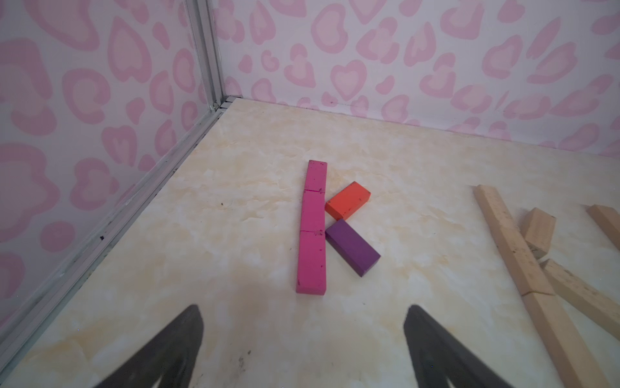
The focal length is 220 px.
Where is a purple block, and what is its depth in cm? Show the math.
Position in the image: (343, 237)
Endpoints: (341, 256), (360, 236)
Apparent size = √((360 − 341)² + (256 − 236)²) = 28 px
Actual size ≈ 3.1 cm
Depth = focal length × actual size / apparent size = 220 × 3.1 / 28 = 24.4 cm
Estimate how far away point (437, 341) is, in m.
0.07
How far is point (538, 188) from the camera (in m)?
0.34
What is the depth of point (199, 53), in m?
0.44
